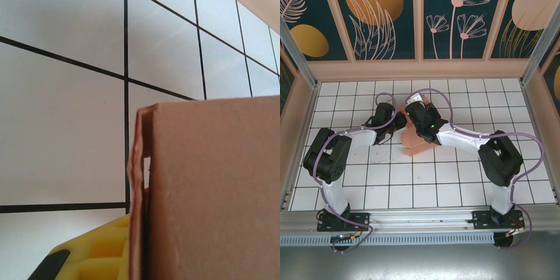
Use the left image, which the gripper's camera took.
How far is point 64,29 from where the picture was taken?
168 millimetres

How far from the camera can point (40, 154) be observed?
139 millimetres

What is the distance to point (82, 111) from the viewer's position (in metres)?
0.161

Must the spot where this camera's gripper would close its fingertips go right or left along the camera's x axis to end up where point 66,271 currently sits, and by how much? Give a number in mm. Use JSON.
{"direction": "left", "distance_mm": 20}

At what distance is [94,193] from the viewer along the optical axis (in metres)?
0.153

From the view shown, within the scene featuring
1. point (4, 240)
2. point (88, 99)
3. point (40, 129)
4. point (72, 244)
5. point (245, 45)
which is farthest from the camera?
point (245, 45)

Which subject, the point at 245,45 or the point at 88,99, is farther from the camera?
the point at 245,45

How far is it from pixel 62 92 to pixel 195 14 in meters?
0.204

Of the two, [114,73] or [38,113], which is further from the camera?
[114,73]

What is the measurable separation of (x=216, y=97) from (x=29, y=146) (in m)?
0.202

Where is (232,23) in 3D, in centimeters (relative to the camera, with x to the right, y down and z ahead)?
(13.2, -16.6, 32.6)

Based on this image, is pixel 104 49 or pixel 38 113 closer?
pixel 38 113

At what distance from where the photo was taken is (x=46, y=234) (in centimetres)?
13.1

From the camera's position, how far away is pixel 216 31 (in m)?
0.294

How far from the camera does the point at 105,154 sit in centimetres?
16.4

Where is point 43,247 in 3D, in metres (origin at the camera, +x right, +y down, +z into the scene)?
(-0.054, 0.060, 0.129)

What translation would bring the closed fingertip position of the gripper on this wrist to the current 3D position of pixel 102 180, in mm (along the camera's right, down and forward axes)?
(-29, -7, 65)

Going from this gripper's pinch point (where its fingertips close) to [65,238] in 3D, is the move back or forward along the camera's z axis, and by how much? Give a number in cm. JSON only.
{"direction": "forward", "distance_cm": 4.3}

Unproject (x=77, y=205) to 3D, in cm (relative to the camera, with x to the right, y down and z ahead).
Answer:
(-3.9, 4.1, 14.5)

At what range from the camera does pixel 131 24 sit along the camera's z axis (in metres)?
0.209

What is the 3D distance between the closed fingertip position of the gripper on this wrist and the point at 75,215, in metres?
0.066

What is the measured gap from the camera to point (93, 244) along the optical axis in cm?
6.8

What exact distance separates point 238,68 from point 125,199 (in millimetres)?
244

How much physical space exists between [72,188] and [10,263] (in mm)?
49

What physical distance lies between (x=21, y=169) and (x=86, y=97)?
2.57 inches

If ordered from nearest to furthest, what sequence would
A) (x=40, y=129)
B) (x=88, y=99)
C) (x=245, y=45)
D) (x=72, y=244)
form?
(x=72, y=244) → (x=40, y=129) → (x=88, y=99) → (x=245, y=45)

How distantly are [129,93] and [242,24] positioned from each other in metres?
0.265
